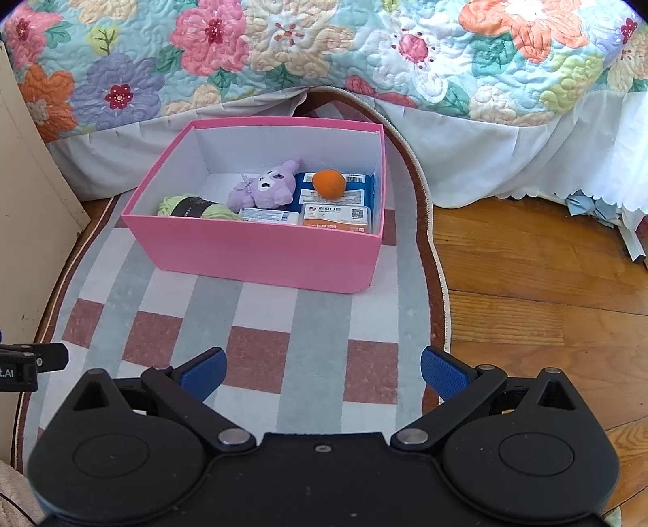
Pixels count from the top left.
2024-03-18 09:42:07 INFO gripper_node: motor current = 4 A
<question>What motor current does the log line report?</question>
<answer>The log line reports a motor current of 4 A.</answer>
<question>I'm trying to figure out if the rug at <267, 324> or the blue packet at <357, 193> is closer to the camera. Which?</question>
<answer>the rug</answer>
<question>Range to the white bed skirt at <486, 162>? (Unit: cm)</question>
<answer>Maybe 36.2 centimeters.</answer>
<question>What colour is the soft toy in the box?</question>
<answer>Light purple</answer>
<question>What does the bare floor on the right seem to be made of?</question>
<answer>Wood</answer>
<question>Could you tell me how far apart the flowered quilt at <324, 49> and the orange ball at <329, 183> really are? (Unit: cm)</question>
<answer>About 18.3 centimeters.</answer>
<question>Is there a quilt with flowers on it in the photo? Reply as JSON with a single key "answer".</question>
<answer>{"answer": "yes"}</answer>
